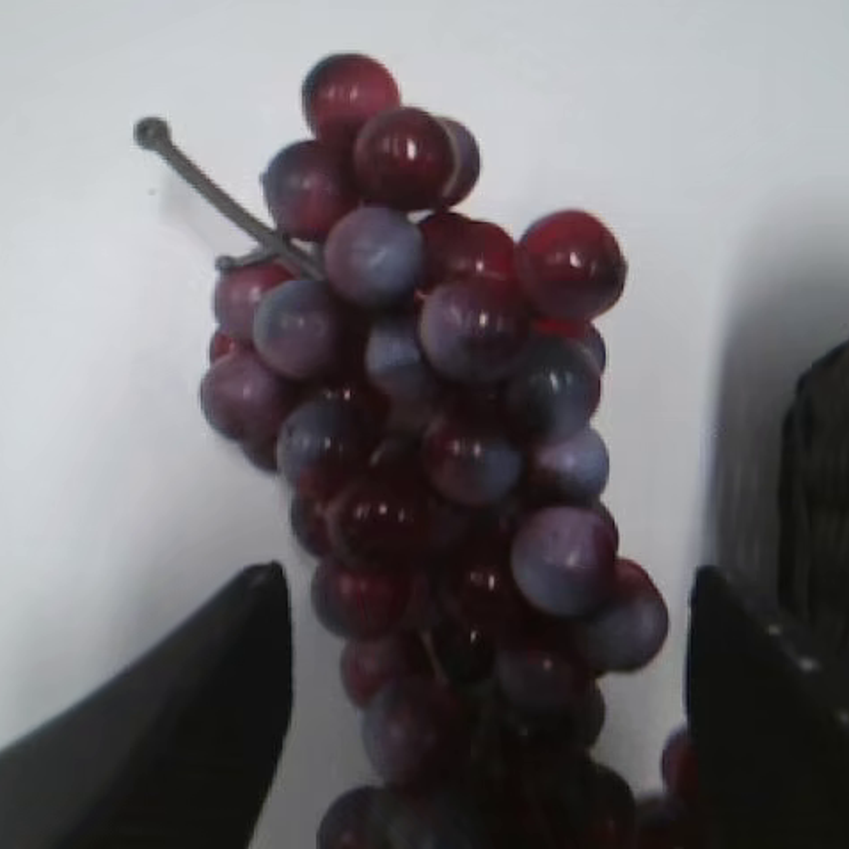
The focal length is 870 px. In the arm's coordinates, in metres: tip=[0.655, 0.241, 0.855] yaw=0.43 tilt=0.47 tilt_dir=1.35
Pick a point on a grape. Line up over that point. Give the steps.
Grape: pixel (434, 476)
Spot straight below the gripper: (422, 577)
Offset right in the image ≈ 0.000 m
Offset up in the image ≈ 0.019 m
Image right, in the arm's axes = (cos(yaw), sin(yaw)) = (cos(0.43), sin(0.43)) = (0.909, 0.417)
Image up, in the arm's axes = (-sin(yaw), cos(yaw)) = (-0.417, 0.909)
Move = offset right * image right + offset up * image up = 0.000 * (0.909, 0.417) + 0.019 * (-0.417, 0.909) = (-0.008, 0.017) m
New position = tip + move = (0.655, 0.241) + (-0.008, 0.017) = (0.647, 0.258) m
Distance to move = sqrt((-0.008)^2 + 0.017^2) = 0.019 m
Lined up before moving (within 0.02 m)? 0.019 < 0.02, so yes
